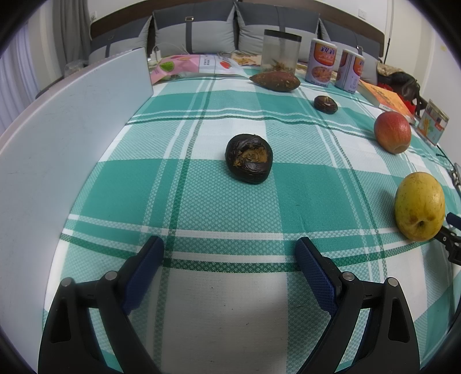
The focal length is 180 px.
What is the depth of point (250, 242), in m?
0.116
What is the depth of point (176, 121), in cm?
20.9
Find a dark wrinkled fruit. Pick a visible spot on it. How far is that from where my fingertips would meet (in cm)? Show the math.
Where the fingertips would meet: at (228, 236), depth ≈ 13.1 cm
Dark wrinkled fruit: at (248, 153), depth ≈ 13.7 cm
Forward = object depth − fingertip depth = 13.7 − 13.1 = 0.6 cm
Right of the fingertips ≈ 1.6 cm
Down from the fingertips ≈ -6.4 cm
Distance = √(forward² + right² + down²) = √(0.6² + 1.6² + (-6.4)²) = 6.6 cm
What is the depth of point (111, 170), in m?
0.158
